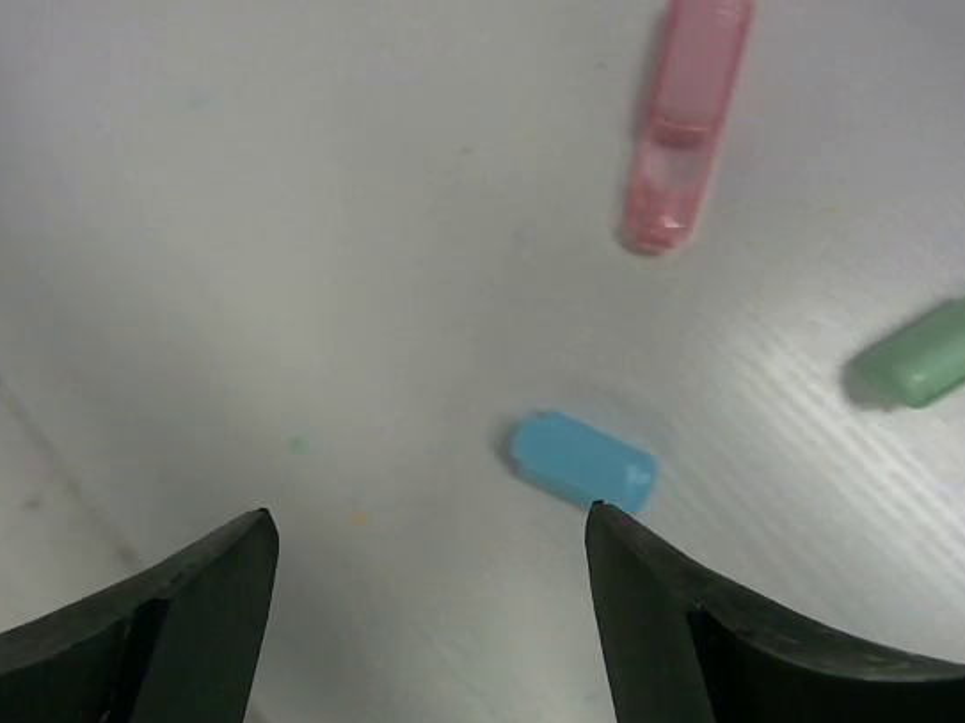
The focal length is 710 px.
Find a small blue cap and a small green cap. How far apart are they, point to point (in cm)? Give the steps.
Small blue cap: pixel (582, 460), depth: about 22.9 cm
Small green cap: pixel (935, 349), depth: about 20.5 cm
Offset in the image plane: about 10.6 cm
Depth offset = 22.9 - 20.5 = 2.4 cm
Distance = sqrt(offset in the image plane^2 + depth offset^2) = sqrt(10.6^2 + 2.4^2) = 10.9 cm
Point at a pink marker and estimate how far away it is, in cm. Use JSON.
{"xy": [686, 125], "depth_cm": 22.9}
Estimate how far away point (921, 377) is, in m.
0.207
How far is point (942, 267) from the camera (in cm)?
22.1
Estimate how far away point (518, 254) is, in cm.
24.5
